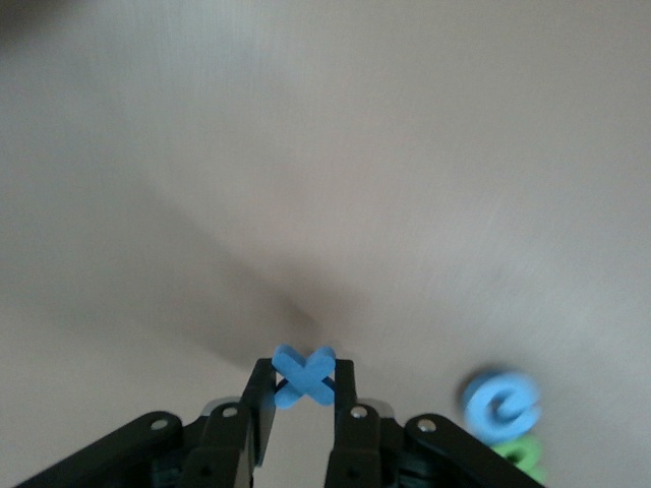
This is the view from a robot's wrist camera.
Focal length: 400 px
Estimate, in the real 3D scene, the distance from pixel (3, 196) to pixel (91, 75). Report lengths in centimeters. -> 6.1cm
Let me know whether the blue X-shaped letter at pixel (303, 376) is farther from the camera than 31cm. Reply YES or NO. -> NO
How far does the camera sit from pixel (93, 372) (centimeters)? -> 17.3cm
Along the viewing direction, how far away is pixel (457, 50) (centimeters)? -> 15.2cm
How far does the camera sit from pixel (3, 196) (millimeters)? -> 159mm
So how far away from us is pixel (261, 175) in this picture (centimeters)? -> 16.0cm
